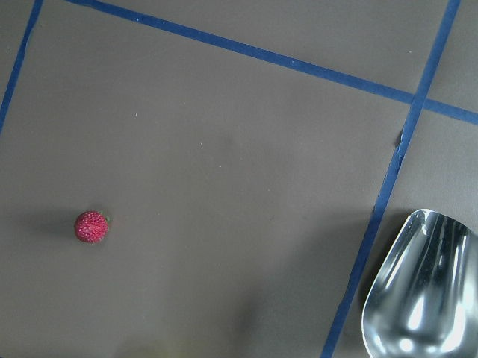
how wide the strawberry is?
Roughly 30 millimetres
